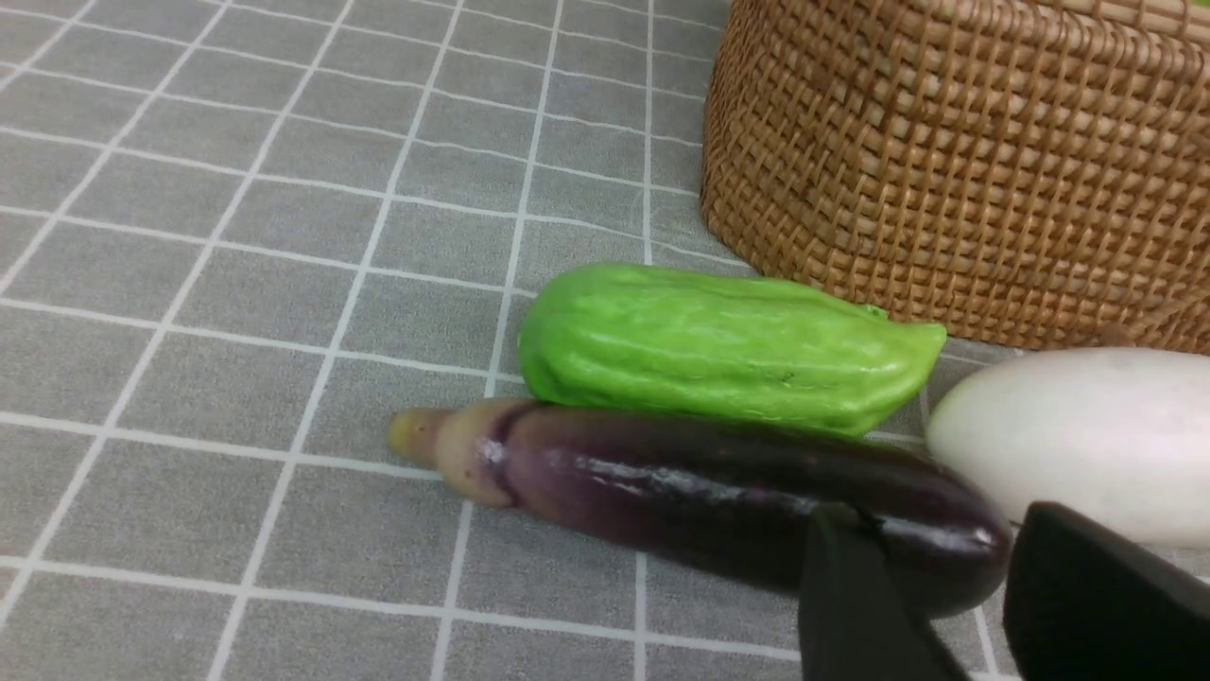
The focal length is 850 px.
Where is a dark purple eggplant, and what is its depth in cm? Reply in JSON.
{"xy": [680, 493], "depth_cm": 20.6}
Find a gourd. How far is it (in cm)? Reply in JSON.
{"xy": [718, 344], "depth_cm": 24.2}
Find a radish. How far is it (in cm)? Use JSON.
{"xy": [1078, 436], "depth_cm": 24.3}
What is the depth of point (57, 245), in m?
0.280
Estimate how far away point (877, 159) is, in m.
0.285
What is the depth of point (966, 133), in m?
0.275
